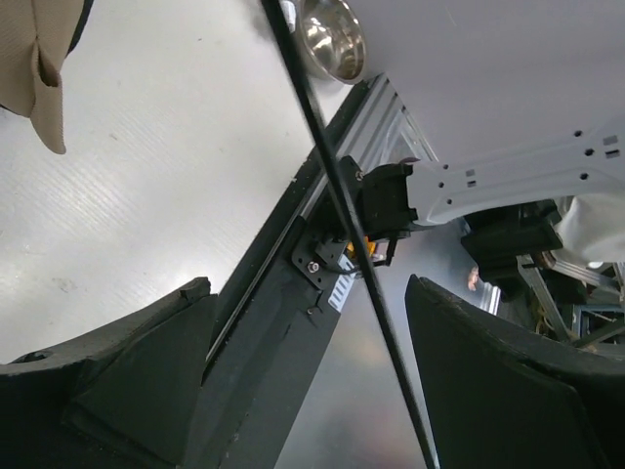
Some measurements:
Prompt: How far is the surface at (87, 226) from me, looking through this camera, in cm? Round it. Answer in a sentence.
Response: The surface at (87, 226) lies at roughly 31 centimetres from the camera.

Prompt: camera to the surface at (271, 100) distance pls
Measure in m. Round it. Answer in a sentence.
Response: Relative to the camera, the surface at (271, 100) sits at a depth of 0.47 metres.

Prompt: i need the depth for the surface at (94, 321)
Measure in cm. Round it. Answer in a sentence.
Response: Seen from the camera, the surface at (94, 321) lies at a depth of 31 centimetres.

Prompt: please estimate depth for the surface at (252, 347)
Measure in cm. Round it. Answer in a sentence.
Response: The surface at (252, 347) sits 42 centimetres from the camera.

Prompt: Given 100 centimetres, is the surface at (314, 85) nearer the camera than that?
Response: Yes.

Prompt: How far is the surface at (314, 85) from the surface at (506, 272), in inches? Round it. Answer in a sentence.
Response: The 3D distance between the surface at (314, 85) and the surface at (506, 272) comes to 20 inches.

